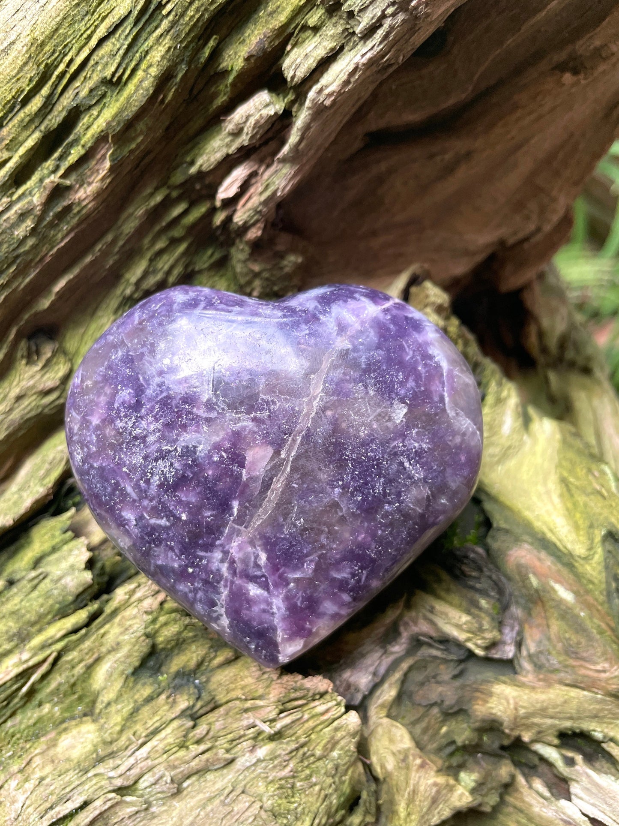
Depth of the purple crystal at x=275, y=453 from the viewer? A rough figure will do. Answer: 133 millimeters
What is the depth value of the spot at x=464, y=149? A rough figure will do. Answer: 165 millimeters
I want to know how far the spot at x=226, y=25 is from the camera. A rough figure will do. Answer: 140 millimeters
